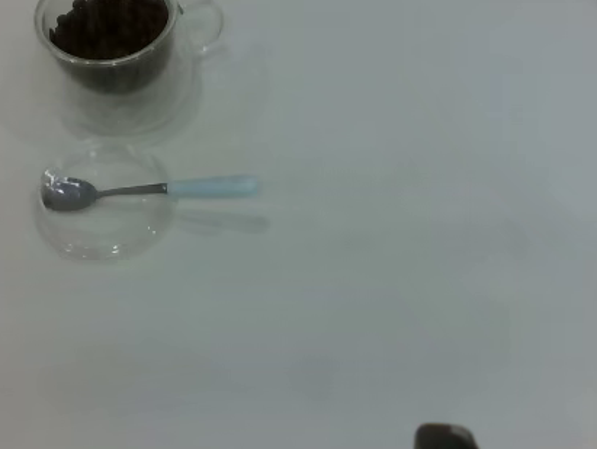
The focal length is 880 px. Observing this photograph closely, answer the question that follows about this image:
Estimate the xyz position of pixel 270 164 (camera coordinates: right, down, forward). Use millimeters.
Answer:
(-18, -39, 581)

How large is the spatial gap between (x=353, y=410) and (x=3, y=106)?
32.0 centimetres

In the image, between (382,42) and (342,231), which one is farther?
(382,42)

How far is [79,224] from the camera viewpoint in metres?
0.56

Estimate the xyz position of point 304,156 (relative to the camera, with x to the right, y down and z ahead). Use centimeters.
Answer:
(0.4, -4.5, 58.4)

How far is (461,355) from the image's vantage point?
1.658 feet

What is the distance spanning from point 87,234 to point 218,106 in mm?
129

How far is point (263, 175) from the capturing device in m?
0.58

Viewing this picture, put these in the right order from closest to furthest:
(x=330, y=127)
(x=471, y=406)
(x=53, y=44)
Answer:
(x=471, y=406), (x=53, y=44), (x=330, y=127)

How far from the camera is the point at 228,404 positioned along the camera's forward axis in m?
0.49

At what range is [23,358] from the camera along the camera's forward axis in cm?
50.7

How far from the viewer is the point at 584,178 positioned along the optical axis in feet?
1.88

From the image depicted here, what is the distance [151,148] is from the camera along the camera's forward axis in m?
0.59

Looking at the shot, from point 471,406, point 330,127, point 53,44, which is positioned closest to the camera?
point 471,406

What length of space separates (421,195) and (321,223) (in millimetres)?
68

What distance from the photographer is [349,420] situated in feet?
1.59

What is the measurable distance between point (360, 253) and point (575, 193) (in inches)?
5.68

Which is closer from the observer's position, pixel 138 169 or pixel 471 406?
pixel 471 406

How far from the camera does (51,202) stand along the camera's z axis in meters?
0.56

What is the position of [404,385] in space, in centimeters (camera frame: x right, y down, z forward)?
(6.0, 9.1, 49.5)

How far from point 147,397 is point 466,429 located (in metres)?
0.18

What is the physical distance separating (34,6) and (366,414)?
0.40 m

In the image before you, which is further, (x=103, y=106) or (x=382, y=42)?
(x=382, y=42)
